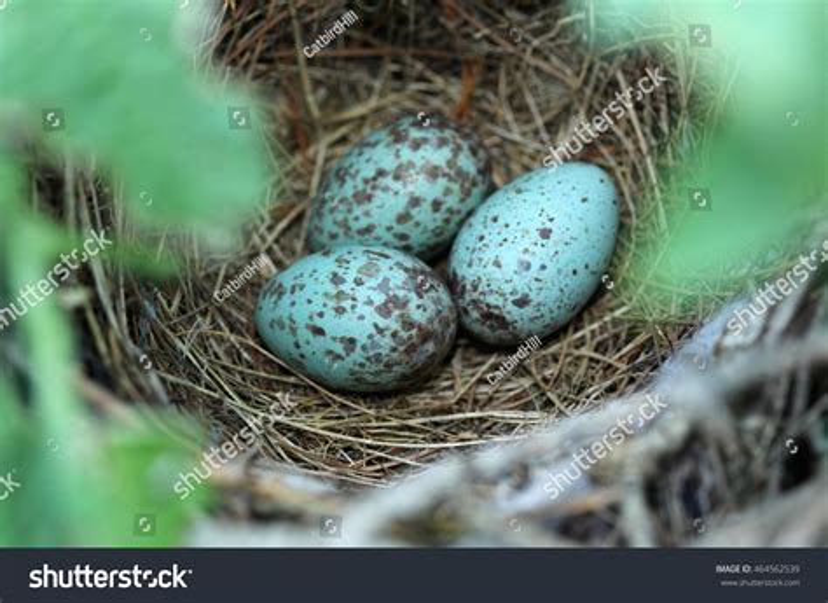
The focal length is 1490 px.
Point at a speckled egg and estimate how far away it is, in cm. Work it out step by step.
Position in the image: (358, 318)
Edge pixels: (255, 311), (456, 325)
Size in pixels = sqrt((456 - 255)**2 + (325 - 311)**2) = 201 px
Physical size ~ 2.7 cm
Depth = focal length * physical size / size in pixels = 1490 * 2.7 / 201 = 20.0 cm
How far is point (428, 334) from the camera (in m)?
0.20
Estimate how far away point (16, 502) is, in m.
0.16
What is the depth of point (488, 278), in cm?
20.5
